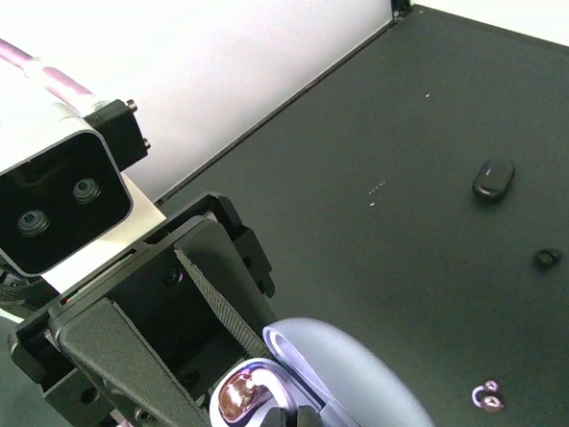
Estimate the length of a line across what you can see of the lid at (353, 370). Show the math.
True span ≈ 1.8 cm
Opposite edges: (325, 402), (371, 352)
Span in pixels = √((371 - 325)² + (402 - 352)²) = 68 px
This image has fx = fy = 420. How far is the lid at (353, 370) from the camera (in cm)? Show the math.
Distance from the camera = focal length × true span / span in pixels = 420 × 1.8 / 68 = 11.1 cm
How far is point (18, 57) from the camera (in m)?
0.167
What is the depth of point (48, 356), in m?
0.151
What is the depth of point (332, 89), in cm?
75.6
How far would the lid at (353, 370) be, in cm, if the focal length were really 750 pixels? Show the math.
Distance from the camera = focal length × true span / span in pixels = 750 × 1.8 / 68 = 19.9 cm
